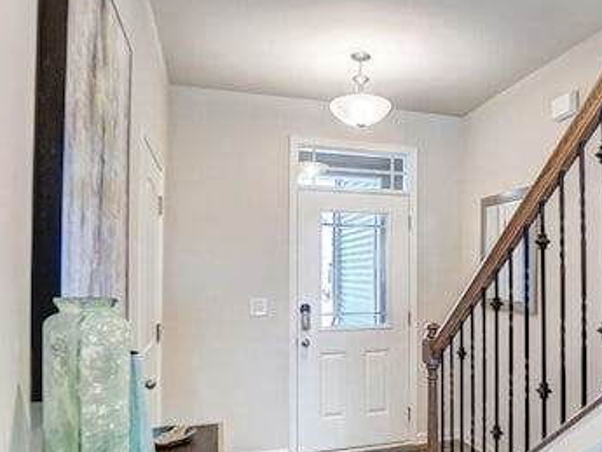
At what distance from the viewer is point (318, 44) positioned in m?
2.97

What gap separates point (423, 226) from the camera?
12.9ft

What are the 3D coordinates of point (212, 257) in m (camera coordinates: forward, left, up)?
(3.71, 0.58, -0.23)

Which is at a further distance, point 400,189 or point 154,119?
point 400,189

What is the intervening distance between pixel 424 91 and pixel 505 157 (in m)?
0.73

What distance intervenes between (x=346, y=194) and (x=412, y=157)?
62cm

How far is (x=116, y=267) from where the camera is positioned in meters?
1.61

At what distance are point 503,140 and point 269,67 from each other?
164 cm

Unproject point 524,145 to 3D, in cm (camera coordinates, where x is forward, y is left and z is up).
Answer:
(320, -148, 54)

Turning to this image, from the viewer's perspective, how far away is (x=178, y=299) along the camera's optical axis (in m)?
3.64

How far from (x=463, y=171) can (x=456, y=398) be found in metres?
1.79

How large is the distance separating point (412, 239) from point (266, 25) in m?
1.87

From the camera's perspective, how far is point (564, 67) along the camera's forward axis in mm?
2852

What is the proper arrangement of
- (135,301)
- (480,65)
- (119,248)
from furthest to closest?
1. (480,65)
2. (135,301)
3. (119,248)

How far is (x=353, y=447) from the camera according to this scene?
370cm

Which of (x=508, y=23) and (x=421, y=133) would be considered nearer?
(x=508, y=23)

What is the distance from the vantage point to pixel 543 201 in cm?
145

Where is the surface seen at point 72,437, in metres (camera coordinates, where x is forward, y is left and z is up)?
(0.85, 0.35, -0.33)

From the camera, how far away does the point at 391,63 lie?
3.14 meters

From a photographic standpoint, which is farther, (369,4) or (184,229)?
(184,229)

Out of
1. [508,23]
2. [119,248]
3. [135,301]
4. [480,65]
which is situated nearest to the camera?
[119,248]

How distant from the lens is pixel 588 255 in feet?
8.00

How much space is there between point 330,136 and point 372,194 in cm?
52
